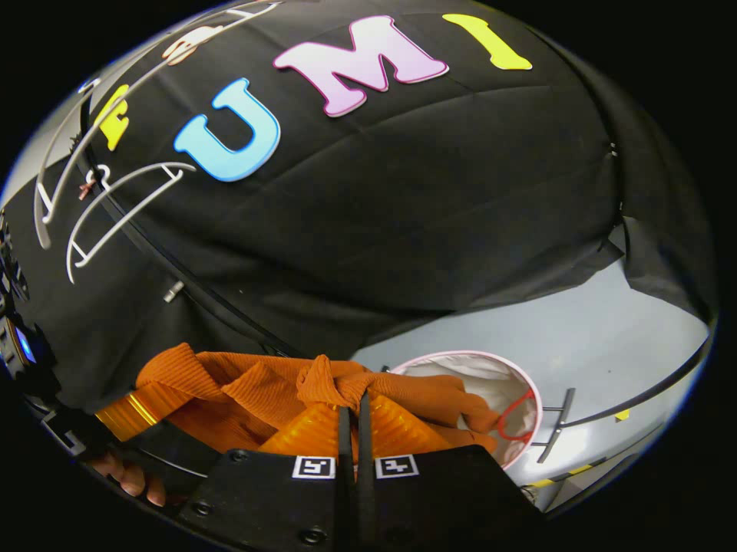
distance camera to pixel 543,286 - 830 millimeters
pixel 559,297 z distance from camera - 804 millimeters
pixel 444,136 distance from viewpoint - 511 millimeters
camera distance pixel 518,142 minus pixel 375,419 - 389 millimeters
